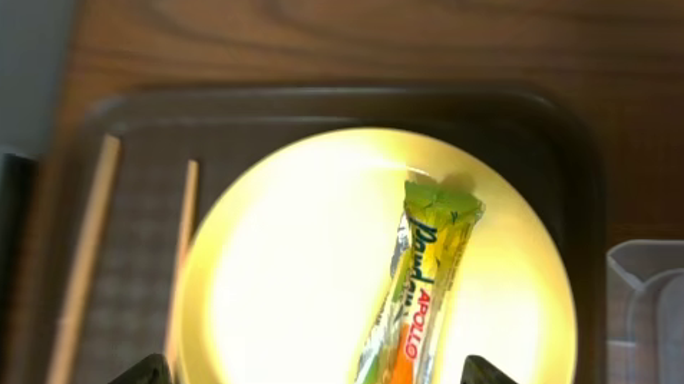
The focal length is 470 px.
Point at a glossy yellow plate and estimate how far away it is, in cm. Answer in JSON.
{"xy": [283, 278], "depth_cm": 24.4}
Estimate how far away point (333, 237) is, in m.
0.242
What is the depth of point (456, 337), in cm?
22.0
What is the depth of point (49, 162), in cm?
29.4
